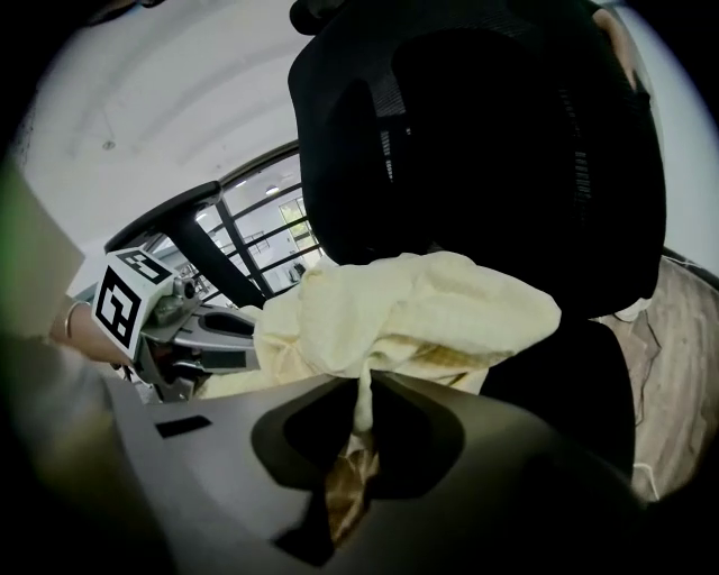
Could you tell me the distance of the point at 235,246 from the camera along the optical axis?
86.7cm

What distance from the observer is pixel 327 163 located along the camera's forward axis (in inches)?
9.51

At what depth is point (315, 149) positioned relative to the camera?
0.243 meters

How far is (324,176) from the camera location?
0.847 ft

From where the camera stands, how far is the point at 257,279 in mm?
979

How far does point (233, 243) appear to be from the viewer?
857mm

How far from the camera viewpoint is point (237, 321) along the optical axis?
16.0 centimetres
